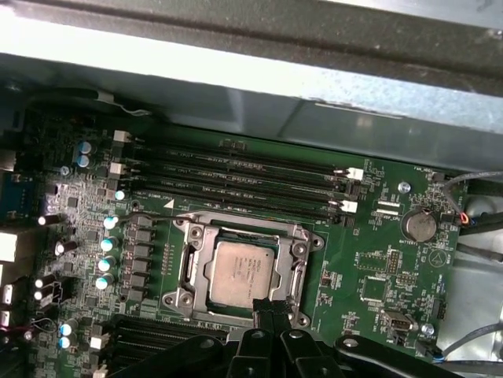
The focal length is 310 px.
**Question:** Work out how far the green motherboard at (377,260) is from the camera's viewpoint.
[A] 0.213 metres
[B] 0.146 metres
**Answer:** [A] 0.213 metres

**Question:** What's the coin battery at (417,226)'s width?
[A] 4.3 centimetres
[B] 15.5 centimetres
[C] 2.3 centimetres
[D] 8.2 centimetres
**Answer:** [C] 2.3 centimetres

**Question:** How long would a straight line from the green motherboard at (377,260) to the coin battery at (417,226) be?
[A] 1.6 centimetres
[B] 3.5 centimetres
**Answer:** [B] 3.5 centimetres

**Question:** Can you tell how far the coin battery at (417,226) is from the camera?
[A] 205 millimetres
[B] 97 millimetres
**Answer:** [A] 205 millimetres

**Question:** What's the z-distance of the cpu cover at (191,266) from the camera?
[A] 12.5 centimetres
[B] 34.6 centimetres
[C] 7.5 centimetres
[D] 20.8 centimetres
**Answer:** [D] 20.8 centimetres

